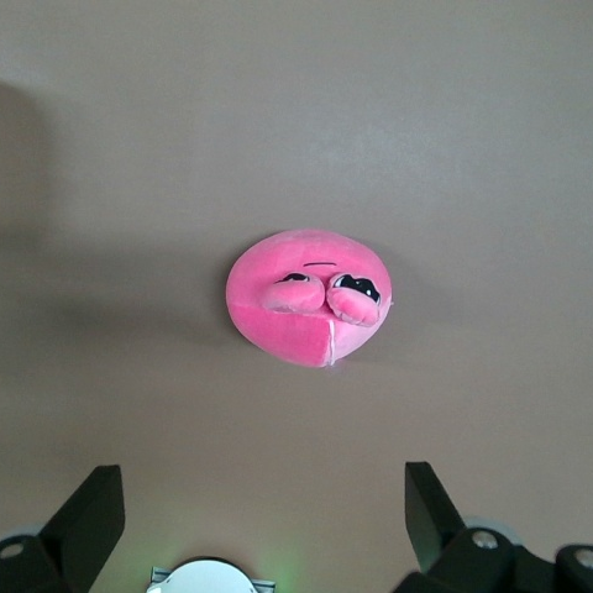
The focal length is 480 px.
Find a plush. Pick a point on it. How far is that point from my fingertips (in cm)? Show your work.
Where the fingertips would meet: at (264, 472), depth ≈ 16.4 cm
Plush: at (308, 289), depth ≈ 43.4 cm
Forward = object depth − fingertip depth = 43.4 − 16.4 = 27.0 cm
Right of the fingertips ≈ 2.2 cm
Down from the fingertips ≈ -6.8 cm
Straight-line distance = √(forward² + right² + down²) = √(27.0² + 2.2² + (-6.8)²) = 27.9 cm
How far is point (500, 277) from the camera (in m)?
0.626
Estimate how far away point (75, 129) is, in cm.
58.0
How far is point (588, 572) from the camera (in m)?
0.091
